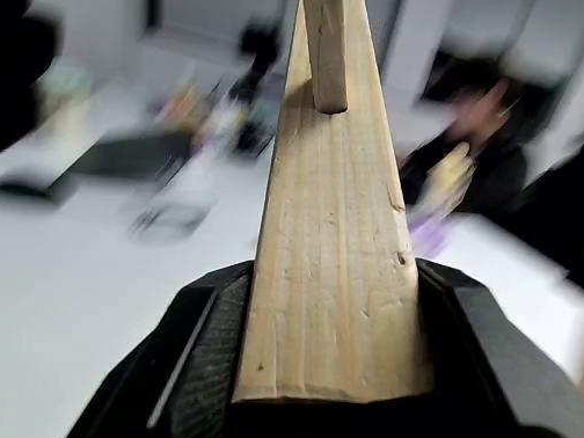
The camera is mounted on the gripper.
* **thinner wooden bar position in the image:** column 322, row 26
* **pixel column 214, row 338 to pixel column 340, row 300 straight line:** 0.028 m
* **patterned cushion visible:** no
